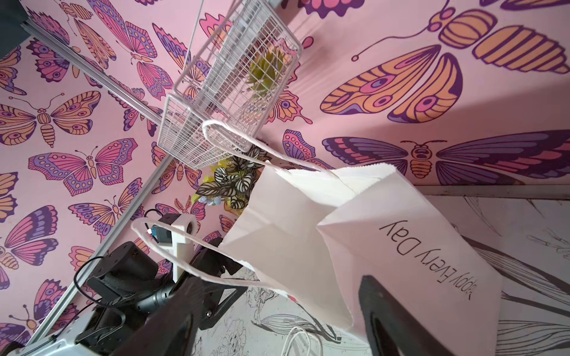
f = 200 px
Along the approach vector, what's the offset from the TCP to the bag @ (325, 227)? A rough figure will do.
Approx. 6 cm
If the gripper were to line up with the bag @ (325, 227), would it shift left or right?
Right
